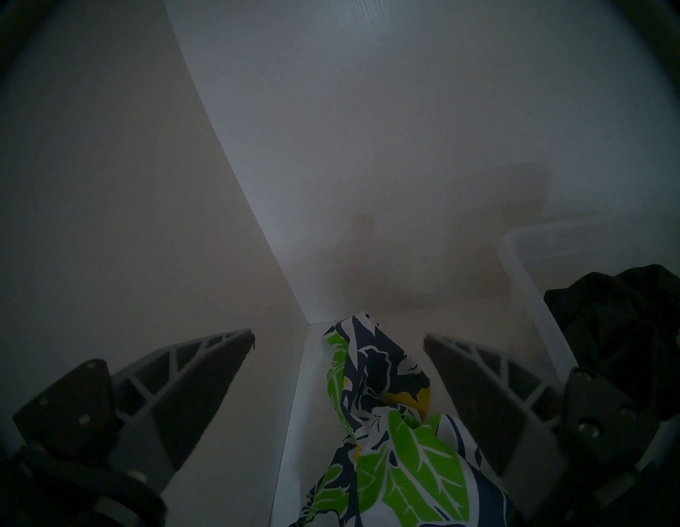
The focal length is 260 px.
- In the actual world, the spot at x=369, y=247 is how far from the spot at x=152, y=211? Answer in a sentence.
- Measured point to point, the spot at x=369, y=247 and the spot at x=152, y=211 are 13 inches apart.
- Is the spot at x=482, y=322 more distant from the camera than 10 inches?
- yes
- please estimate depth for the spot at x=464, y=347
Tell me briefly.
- The spot at x=464, y=347 sits 3 inches from the camera.
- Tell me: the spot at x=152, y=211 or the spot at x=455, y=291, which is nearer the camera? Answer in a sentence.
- Between the spot at x=152, y=211 and the spot at x=455, y=291, the lens is nearest to the spot at x=152, y=211.
